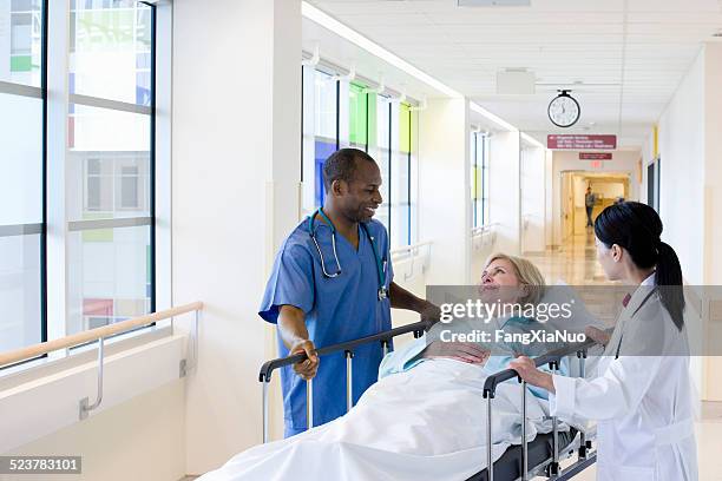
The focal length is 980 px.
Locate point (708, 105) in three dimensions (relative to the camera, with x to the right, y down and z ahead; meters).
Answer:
(2.71, -1.05, 7.63)

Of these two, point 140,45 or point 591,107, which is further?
point 591,107

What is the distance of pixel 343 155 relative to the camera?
12.0 feet

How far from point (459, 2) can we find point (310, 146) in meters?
3.28

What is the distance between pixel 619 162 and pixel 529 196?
5.62 meters

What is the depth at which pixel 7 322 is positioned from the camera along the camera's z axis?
13.8 ft

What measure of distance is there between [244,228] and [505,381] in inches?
90.5

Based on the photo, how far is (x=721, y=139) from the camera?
7.56 metres

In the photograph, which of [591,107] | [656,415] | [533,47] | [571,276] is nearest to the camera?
[656,415]

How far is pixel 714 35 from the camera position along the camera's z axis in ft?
24.6

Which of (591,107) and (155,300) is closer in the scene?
(155,300)

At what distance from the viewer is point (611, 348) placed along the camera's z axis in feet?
9.90

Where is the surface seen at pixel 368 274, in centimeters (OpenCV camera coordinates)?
(3, 13, 391)

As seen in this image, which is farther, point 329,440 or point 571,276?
point 571,276

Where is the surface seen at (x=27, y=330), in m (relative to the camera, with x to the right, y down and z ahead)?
(-1.48, 0.40, 4.35)

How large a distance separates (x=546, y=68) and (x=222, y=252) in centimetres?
546

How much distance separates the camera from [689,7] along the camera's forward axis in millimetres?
6461

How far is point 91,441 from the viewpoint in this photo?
461cm

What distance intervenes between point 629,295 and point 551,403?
1.63 ft

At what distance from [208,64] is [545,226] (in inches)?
866

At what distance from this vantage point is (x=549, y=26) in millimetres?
7352

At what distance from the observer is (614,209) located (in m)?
2.97

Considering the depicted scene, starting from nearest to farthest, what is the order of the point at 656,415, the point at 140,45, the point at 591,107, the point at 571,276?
1. the point at 656,415
2. the point at 140,45
3. the point at 591,107
4. the point at 571,276
